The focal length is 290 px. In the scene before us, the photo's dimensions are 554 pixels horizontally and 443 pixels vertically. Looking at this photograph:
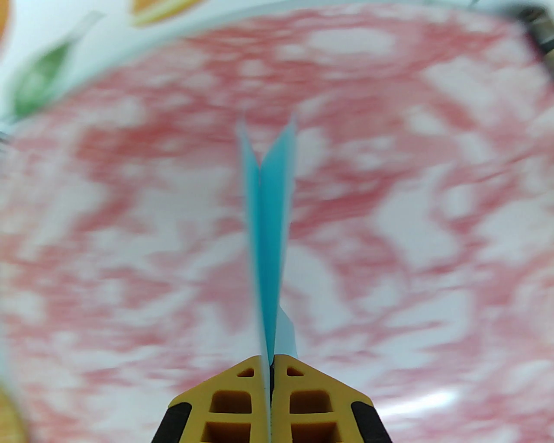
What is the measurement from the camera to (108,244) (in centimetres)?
25.1

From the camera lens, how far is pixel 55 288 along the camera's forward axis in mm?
261

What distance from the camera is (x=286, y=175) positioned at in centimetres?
22.6

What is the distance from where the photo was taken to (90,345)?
244mm

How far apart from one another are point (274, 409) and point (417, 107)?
248mm

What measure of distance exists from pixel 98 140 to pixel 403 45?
13.20 inches

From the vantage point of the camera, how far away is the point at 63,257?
26.2 centimetres

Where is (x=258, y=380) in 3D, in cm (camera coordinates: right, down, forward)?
(-0.3, 4.4, 7.4)

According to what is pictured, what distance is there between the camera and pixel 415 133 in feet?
0.697

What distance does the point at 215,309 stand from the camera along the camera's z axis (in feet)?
0.739

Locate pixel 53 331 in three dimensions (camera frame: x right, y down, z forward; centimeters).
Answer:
(-25.9, 13.1, 25.7)

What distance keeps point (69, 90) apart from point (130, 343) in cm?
34.2

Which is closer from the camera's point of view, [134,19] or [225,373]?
[225,373]

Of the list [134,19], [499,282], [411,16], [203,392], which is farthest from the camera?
[134,19]

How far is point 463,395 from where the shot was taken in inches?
6.94

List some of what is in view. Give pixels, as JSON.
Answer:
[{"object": "paper plane", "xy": [270, 242]}]

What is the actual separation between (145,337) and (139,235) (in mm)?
93

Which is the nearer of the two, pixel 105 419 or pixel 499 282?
pixel 499 282
